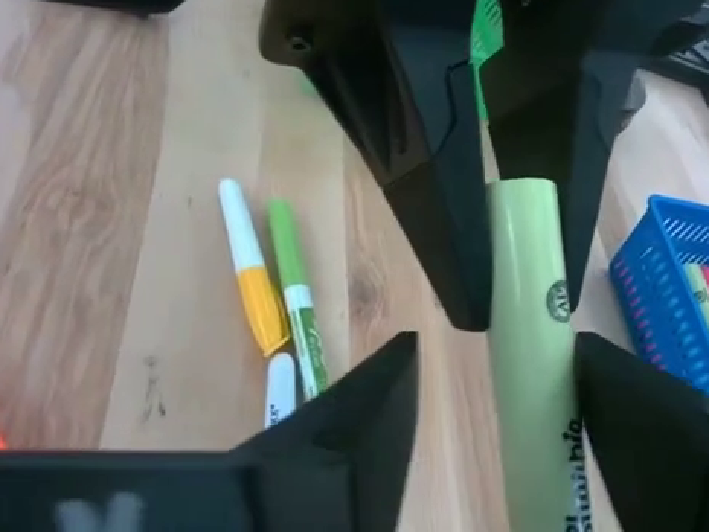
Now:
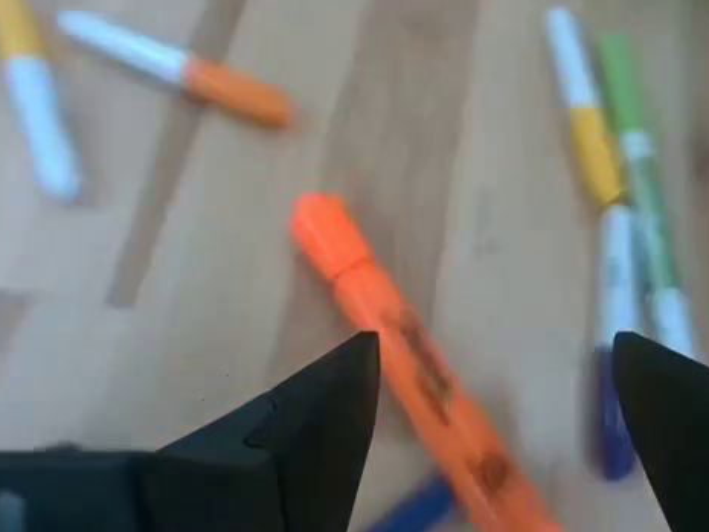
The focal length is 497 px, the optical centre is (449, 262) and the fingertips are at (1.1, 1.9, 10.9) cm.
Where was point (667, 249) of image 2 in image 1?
[322, 390]
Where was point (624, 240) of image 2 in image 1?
[287, 386]
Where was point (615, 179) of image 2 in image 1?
[279, 329]
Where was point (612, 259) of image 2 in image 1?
[274, 407]
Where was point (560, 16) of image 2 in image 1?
[230, 187]
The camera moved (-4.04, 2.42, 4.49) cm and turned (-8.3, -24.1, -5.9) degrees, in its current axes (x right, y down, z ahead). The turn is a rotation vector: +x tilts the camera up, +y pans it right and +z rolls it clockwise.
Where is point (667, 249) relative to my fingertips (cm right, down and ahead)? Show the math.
In image 1: (322, 390)
Lens distortion: small
Without the rotation = (322, 390) rotated by (8.3, 24.1, 5.9) degrees = (527, 310)
Shift in x = 527 - 667 = -140 px
Pixels from centre = 527 - 449 = 78 px
Depth = (focal length * move right - pixels from centre * move ahead) / shift = (497 * (-4.04) - 78 * 4.49) / (-140) = (-2007.88 - 350.22) / (-140) = -2358.1 / (-140) = 16.8 cm
Right of the camera = (x - centre x) * depth / focal length = (667 - 449) * 16.8 / 497 = 7.4 cm
Down from the camera = (y - centre y) * depth / focal length = (249 - 262) * 16.8 / 497 = -0.4 cm
From the fingertips = (right, down, depth) - fingertips = (7.4, -0.4, 16.8) - (1.1, 1.9, 10.9) = (6.3, -2.3, 5.9) cm
Between the fingers? no
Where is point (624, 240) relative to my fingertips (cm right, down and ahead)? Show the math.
In image 1: (287, 386)
Lens distortion: small
Without the rotation = (287, 386) rotated by (8.3, 24.1, 5.9) degrees = (495, 301)
Shift in x = 495 - 624 = -129 px
Pixels from centre = 495 - 449 = 46 px
Depth = (focal length * move right - pixels from centre * move ahead) / shift = (497 * (-4.04) - 46 * 4.49) / (-129) = (-2007.88 - 206.54) / (-129) = -2214.42 / (-129) = 17.2 cm
Right of the camera = (x - centre x) * depth / focal length = (624 - 449) * 17.2 / 497 = 6.1 cm
Down from the camera = (y - centre y) * depth / focal length = (240 - 262) * 17.2 / 497 = -0.8 cm
From the fingertips = (right, down, depth) - fingertips = (6.1, -0.8, 17.2) - (1.1, 1.9, 10.9) = (5.0, -2.7, 6.3) cm
Between the fingers? no
